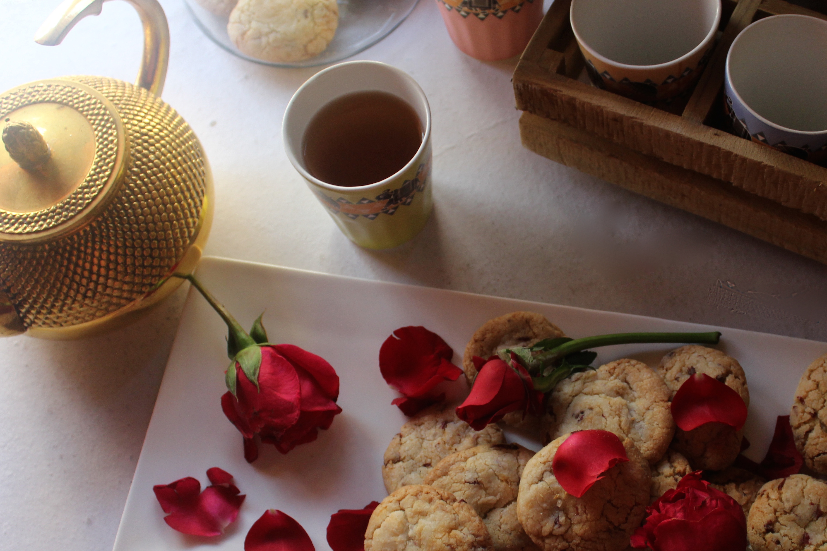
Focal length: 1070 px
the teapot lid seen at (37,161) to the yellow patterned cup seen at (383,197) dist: 152 millimeters
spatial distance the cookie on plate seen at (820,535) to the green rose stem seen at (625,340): 122 millimeters
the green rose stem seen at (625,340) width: 5 millimeters
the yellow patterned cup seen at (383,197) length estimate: 92 millimeters
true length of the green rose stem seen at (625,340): 84 millimeters
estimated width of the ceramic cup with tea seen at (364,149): 67 millimeters
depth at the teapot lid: 471 millimeters
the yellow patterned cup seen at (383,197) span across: 63 millimeters
